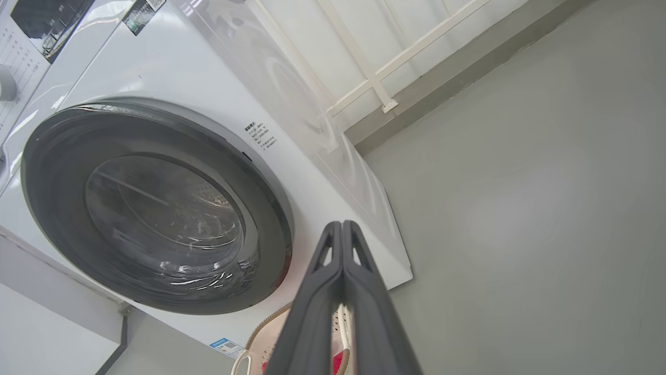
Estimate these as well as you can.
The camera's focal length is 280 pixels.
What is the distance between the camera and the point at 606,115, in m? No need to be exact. 0.64 m
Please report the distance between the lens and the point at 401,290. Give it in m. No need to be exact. 0.67 m
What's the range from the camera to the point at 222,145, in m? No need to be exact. 0.41 m
